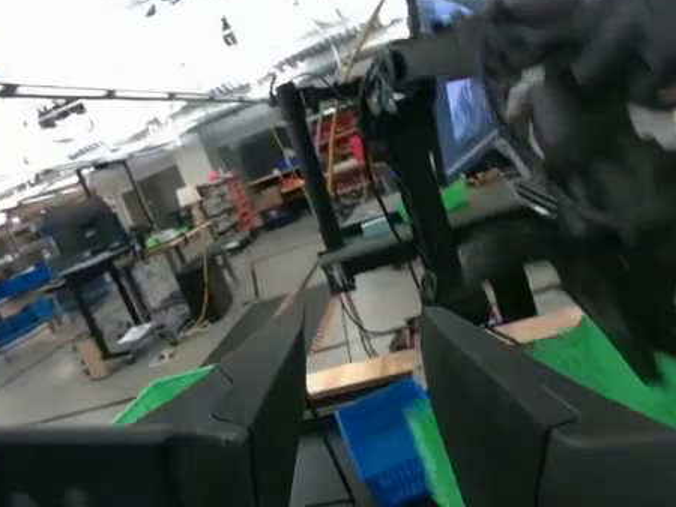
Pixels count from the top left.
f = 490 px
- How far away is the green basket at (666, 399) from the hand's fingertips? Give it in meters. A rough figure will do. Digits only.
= 0.28
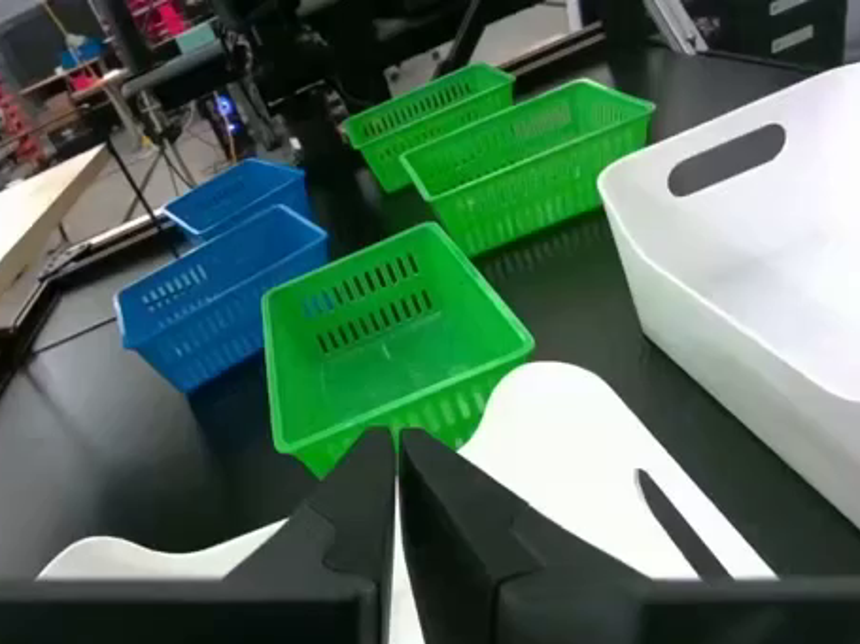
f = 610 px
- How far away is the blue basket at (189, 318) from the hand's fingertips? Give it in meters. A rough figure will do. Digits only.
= 0.36
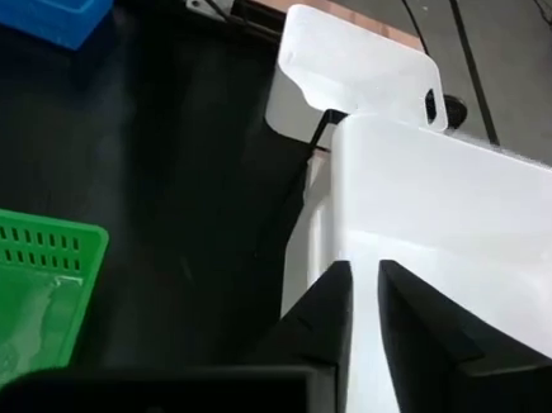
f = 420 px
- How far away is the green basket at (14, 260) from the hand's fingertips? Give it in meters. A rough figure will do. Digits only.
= 0.29
